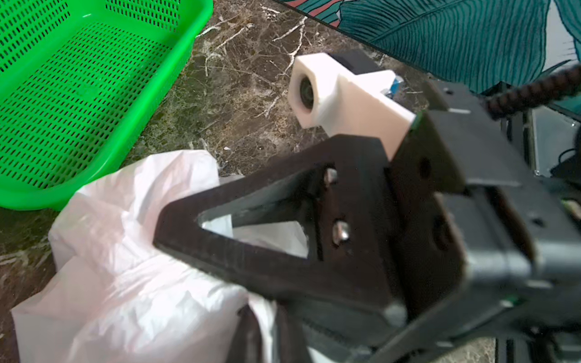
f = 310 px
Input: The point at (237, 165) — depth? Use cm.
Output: Around 41.7 cm.
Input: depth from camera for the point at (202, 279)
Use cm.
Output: About 10.9 cm from the camera.
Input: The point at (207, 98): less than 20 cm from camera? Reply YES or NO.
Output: NO
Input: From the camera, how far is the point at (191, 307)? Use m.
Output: 0.109 m from the camera.
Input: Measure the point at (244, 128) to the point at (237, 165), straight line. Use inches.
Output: Somewhere around 2.4 in.
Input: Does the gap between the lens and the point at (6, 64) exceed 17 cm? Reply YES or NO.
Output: YES
